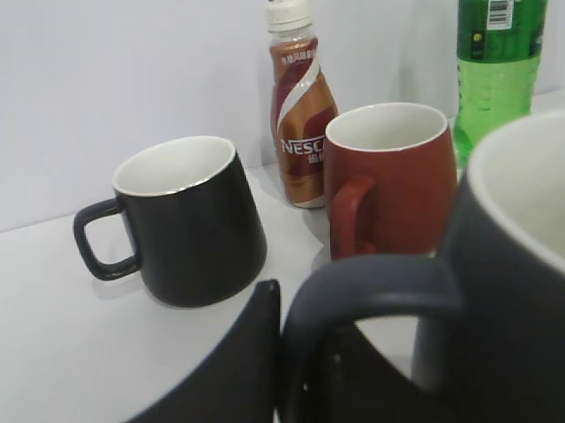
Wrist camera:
- The black cup @ (x=185, y=203): how wide (cm)? Tell me briefly.
- Best guess: 11.3 cm.
